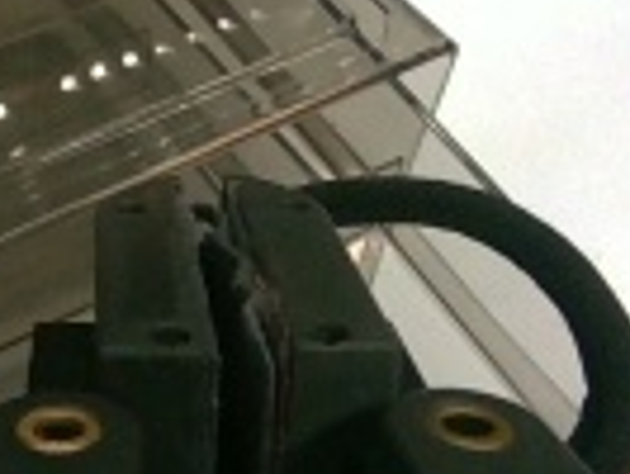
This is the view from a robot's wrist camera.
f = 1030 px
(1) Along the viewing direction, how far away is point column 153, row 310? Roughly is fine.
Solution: 8 centimetres.
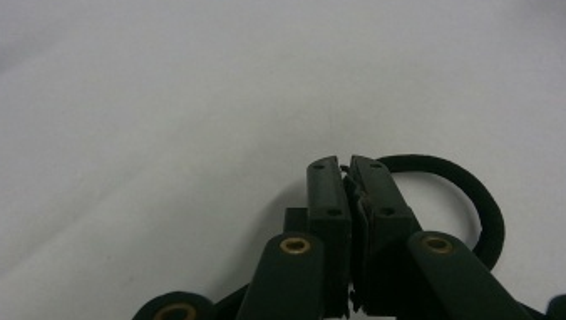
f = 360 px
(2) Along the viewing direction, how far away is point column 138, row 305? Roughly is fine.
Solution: 10 centimetres.
